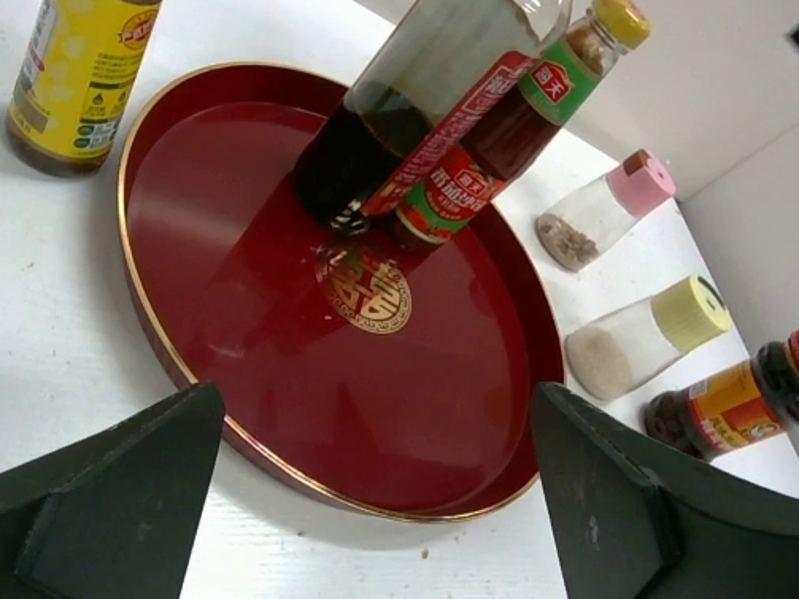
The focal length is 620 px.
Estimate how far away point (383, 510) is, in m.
0.277
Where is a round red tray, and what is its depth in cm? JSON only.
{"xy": [375, 370], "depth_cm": 34.8}
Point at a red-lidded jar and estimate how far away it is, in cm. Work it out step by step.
Position in the image: (795, 383)
Edges: (732, 367), (763, 439)
Apparent size = √((763 − 732)² + (439 − 367)²) = 78 px
Physical size ≈ 5.5 cm
Depth = focal length × physical size ÷ apparent size = 620 × 5.5 ÷ 78 = 43.7 cm
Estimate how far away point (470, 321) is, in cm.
42.6
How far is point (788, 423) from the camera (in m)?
0.434
